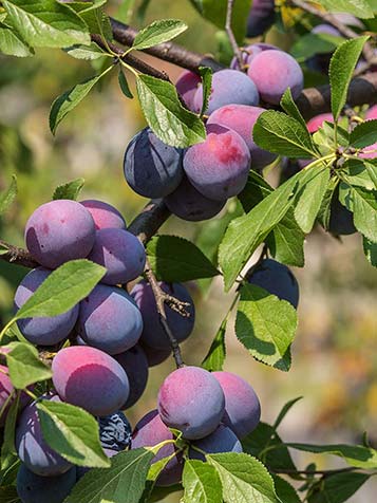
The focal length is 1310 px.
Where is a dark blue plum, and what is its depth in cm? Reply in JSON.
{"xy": [42, 323], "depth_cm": 69.5}
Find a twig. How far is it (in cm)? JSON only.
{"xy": [162, 312], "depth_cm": 74.6}
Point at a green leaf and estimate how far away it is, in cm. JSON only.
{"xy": [62, 290], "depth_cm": 65.5}
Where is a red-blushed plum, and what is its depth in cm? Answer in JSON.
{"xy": [37, 444], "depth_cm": 66.3}
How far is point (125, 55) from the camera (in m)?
0.76
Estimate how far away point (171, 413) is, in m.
0.71
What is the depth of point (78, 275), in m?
0.66
